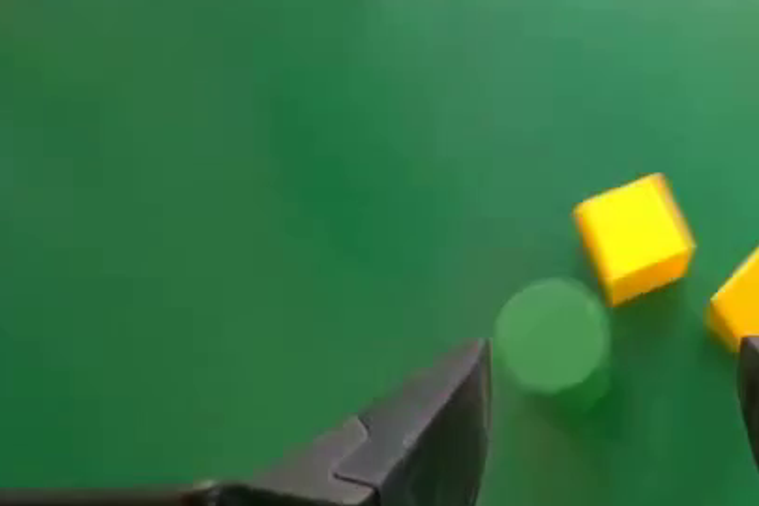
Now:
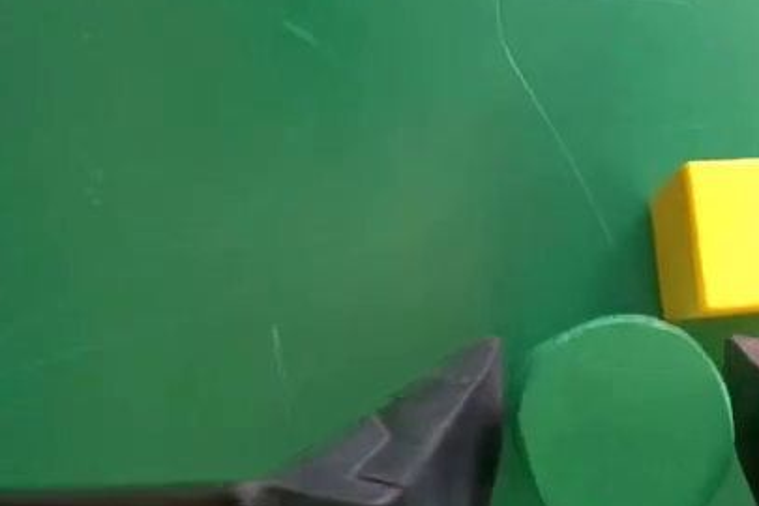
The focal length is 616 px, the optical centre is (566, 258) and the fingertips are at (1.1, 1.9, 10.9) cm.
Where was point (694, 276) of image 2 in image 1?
[602, 261]
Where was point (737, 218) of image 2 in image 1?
[618, 222]
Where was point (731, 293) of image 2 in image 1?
[626, 264]
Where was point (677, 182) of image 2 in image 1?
[582, 215]
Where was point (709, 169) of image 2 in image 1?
[595, 202]
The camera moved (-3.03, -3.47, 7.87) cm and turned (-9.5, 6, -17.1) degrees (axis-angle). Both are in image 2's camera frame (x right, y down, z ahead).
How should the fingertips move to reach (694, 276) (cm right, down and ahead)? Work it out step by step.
Same point in image 1: (602, 261)
Lens distortion: small
Without the rotation = (602, 261) rotated by (9.5, -6, 17.1) degrees = (551, 160)
Parallax in x = 551 - 694 = -143 px
Pixels from centre = 551 - 566 = -15 px
Depth = (focal length · move right - pixels from centre · move ahead) / parallax = (616 · (-3.03) - (-15) · 7.87) / (-143) = (-1866.48 - (-118.05)) / (-143) = -1748.43 / (-143) = 12.2 cm
Right of the camera = (x - centre x) · depth / focal length = (694 - 566) · 12.2 / 616 = 2.5 cm
Down from the camera = (y - centre y) · depth / focal length = (276 - 258) · 12.2 / 616 = 0.4 cm
From the fingertips = (right, down, depth) - fingertips = (2.5, 0.4, 12.2) - (1.1, 1.9, 10.9) = (1.4, -1.5, 1.3) cm
Between the fingers? no
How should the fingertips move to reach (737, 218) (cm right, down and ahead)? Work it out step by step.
Same point in image 1: (618, 222)
Lens distortion: small
Without the rotation = (618, 222) rotated by (9.5, -6, 17.1) degrees = (578, 127)
Parallax in x = 578 - 737 = -159 px
Pixels from centre = 578 - 566 = 12 px
Depth = (focal length · move right - pixels from centre · move ahead) / parallax = (616 · (-3.03) - 12 · 7.87) / (-159) = (-1866.48 - 94.44) / (-159) = -1960.92 / (-159) = 12.3 cm
Right of the camera = (x - centre x) · depth / focal length = (737 - 566) · 12.3 / 616 = 3.4 cm
Down from the camera = (y - centre y) · depth / focal length = (218 - 258) · 12.3 / 616 = -0.8 cm
From the fingertips = (right, down, depth) - fingertips = (3.4, -0.8, 12.3) - (1.1, 1.9, 10.9) = (2.3, -2.7, 1.4) cm
Between the fingers? no
